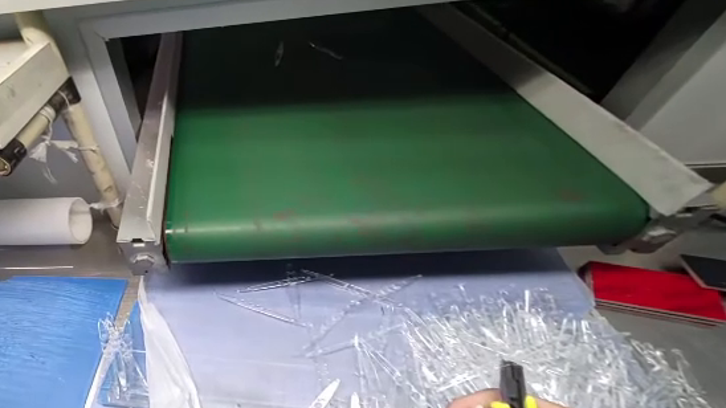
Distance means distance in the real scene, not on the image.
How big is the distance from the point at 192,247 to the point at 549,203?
334mm

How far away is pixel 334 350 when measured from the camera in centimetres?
43.5

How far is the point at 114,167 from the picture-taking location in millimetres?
485

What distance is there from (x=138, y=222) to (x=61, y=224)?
19.5 centimetres

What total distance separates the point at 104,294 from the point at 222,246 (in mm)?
210

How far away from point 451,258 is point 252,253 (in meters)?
0.270

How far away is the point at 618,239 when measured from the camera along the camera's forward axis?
0.509 metres

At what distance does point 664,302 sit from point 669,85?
0.289 meters

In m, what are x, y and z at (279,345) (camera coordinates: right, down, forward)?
(-0.077, 0.194, 0.423)

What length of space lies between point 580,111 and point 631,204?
0.142 m

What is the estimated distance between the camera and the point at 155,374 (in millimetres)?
358

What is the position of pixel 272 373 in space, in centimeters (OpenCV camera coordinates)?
(-7.8, 22.1, 39.4)

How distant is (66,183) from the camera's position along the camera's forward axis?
20.45 inches

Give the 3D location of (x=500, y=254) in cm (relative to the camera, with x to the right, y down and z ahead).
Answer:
(14.9, 8.4, 59.9)

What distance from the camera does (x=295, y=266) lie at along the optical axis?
522mm

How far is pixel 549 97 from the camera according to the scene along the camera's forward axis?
2.008 ft

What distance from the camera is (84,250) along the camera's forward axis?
0.489 metres

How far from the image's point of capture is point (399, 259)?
1.872ft
